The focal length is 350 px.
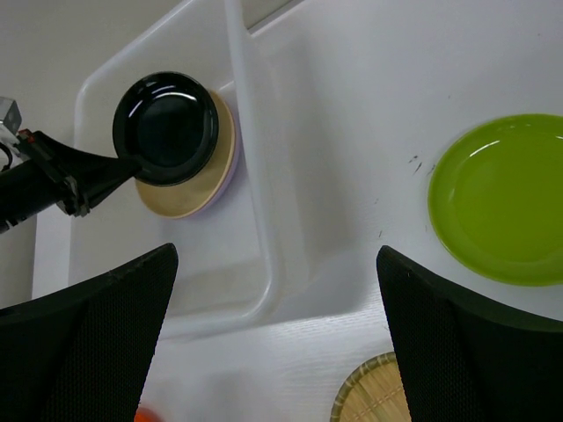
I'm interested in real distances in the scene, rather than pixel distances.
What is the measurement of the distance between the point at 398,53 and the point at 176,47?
289mm

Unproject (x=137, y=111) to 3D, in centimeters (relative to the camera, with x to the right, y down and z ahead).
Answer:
(-20.5, -13.2, 46.5)

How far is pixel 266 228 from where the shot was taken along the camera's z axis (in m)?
0.294

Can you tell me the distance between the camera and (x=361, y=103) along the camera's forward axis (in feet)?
1.348

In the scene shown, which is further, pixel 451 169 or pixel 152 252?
pixel 451 169

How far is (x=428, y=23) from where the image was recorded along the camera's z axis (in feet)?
1.265

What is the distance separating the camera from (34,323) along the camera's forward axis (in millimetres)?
68

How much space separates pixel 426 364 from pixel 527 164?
0.286 m

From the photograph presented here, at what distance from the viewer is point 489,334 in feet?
0.212

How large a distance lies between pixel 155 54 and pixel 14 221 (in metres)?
0.272

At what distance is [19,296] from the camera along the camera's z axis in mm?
754

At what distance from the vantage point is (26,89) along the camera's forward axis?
1.937 ft

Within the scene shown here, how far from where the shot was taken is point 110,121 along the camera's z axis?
53.6 centimetres

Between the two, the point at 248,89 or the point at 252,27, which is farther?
the point at 252,27

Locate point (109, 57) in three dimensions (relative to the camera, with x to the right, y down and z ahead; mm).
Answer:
(-294, -247, 559)

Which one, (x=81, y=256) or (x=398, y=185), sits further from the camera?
(x=81, y=256)

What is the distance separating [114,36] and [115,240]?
31.3cm

